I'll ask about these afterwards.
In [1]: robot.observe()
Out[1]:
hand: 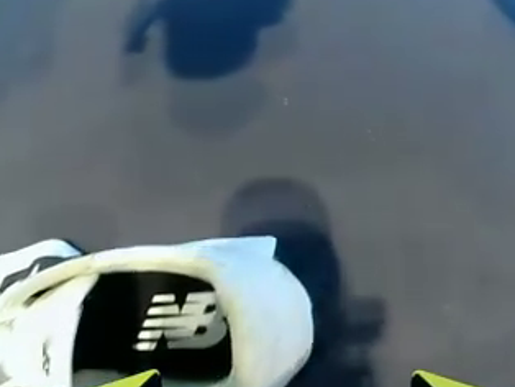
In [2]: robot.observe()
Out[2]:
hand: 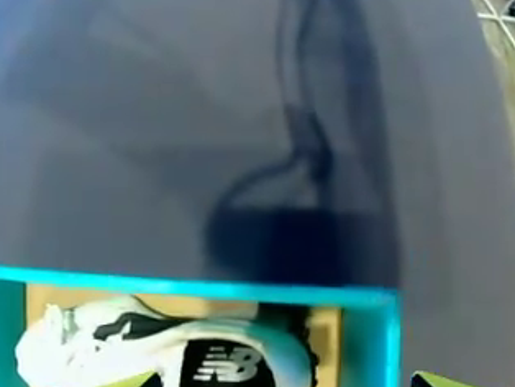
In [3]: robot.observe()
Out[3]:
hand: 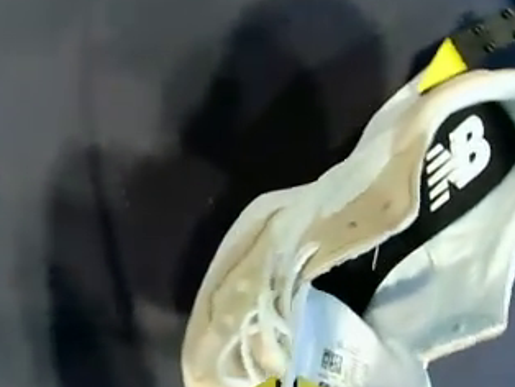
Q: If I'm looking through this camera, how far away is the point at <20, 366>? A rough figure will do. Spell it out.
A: Two hundred fifty-three millimetres
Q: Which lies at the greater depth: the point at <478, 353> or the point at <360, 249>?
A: The point at <478, 353>
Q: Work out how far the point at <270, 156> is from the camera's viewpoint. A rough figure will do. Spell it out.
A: Two hundred twenty-one millimetres
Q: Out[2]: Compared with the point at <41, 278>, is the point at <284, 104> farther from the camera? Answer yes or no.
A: Yes
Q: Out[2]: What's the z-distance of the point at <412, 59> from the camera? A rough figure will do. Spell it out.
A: Three hundred ninety-nine millimetres
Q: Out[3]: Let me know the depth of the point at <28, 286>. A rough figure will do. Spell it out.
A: Two hundred thirty-nine millimetres
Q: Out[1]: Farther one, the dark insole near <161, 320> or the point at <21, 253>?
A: The point at <21, 253>
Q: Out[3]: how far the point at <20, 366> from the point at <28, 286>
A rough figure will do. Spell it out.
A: One hundred millimetres
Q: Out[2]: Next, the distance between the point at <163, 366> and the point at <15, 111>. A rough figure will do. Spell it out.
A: Four hundred twenty-four millimetres
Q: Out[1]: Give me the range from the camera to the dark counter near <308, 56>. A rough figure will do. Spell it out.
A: Two hundred forty-six millimetres
